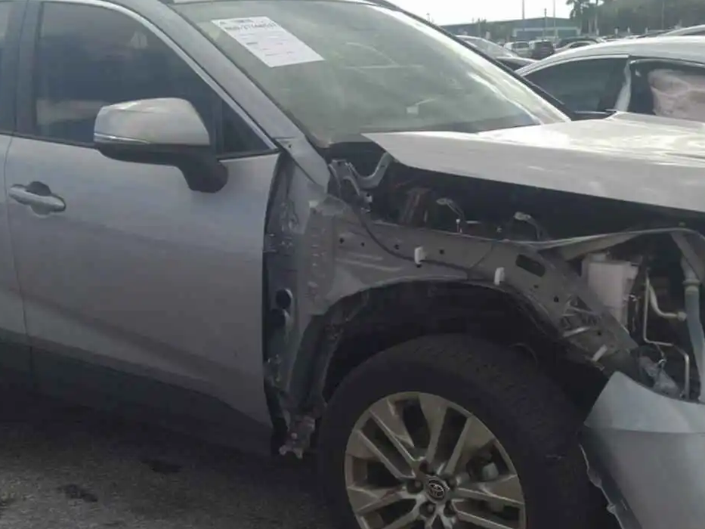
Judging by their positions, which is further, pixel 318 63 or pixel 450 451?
pixel 318 63

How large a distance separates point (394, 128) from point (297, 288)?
64 cm

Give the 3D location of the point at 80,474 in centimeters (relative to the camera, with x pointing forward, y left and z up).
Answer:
(436, 107, -82)

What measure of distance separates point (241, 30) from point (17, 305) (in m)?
1.26

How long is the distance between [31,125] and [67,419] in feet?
5.19

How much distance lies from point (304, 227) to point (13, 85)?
1.40m

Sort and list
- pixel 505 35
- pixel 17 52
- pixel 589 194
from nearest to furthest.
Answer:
pixel 589 194, pixel 17 52, pixel 505 35

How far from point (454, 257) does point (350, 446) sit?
2.04 ft

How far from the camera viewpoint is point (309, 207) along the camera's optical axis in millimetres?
3283

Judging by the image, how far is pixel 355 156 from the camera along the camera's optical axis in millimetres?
3332

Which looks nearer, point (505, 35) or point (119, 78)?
point (119, 78)

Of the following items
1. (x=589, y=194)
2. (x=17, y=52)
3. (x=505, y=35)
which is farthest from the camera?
(x=505, y=35)

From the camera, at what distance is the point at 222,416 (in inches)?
140

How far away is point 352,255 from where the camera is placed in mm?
3197

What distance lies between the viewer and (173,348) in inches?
142

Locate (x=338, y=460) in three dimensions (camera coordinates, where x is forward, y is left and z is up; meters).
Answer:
(3.21, 0.04, -0.57)

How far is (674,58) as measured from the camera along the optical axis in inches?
270

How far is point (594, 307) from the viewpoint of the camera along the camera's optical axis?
9.25ft

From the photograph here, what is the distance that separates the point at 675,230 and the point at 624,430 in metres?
0.52

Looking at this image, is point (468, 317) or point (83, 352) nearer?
point (468, 317)

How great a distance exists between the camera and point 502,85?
442 cm

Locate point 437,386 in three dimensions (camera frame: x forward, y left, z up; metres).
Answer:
(2.95, -0.22, -0.32)

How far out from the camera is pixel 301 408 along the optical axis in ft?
11.2
